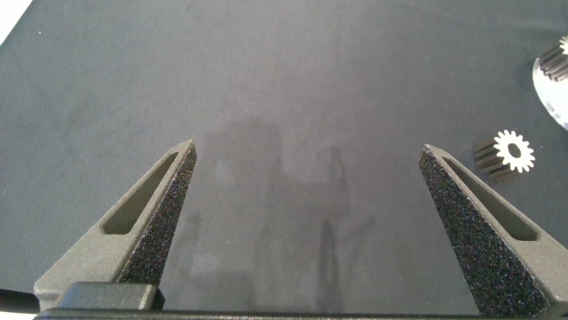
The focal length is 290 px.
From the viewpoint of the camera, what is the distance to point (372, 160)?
0.838 feet

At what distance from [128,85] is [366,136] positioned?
0.21 m

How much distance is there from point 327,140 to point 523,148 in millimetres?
183

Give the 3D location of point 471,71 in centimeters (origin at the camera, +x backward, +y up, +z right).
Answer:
(-32.1, 9.9, 21.1)

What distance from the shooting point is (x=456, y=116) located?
11.54 inches

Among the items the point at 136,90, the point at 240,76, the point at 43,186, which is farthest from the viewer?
the point at 240,76

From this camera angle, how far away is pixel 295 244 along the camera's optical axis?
8.54 inches

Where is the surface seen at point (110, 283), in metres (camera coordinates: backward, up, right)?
(-0.062, -0.027, -0.038)

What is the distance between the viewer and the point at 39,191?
19.6 cm

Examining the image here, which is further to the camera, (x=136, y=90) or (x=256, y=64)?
(x=256, y=64)

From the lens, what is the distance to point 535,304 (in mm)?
65

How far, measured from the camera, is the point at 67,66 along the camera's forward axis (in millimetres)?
231

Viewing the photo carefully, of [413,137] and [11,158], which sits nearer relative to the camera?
[11,158]

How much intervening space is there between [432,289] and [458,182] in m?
0.17

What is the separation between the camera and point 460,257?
3.72 inches

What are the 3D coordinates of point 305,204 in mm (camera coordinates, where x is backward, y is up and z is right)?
(-230, -35, 17)

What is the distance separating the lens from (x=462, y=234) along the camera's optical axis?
0.09m

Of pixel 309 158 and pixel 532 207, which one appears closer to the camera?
pixel 309 158

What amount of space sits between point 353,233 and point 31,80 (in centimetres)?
27.8

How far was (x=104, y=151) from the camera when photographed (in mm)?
213

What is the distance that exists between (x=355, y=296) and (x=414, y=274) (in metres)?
0.05

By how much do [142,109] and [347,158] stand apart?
174 millimetres

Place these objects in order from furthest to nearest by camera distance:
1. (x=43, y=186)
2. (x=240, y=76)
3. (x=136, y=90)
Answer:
(x=240, y=76) → (x=136, y=90) → (x=43, y=186)
